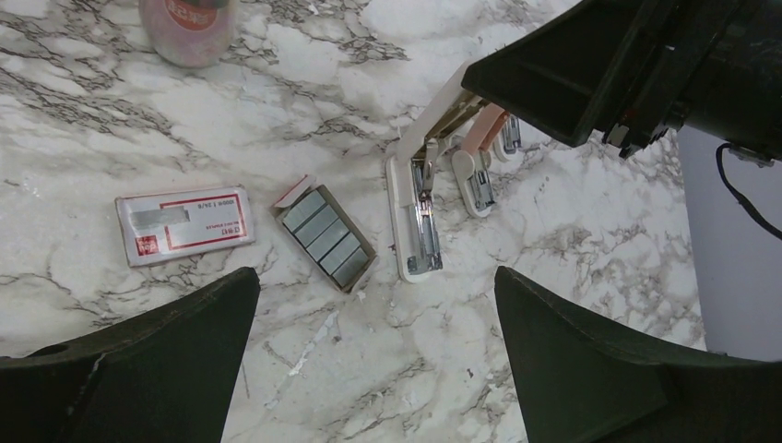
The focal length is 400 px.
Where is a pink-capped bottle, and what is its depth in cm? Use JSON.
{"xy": [188, 25], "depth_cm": 20.6}
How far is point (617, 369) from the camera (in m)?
0.069
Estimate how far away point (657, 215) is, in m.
0.594
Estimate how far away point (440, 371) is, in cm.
33.9
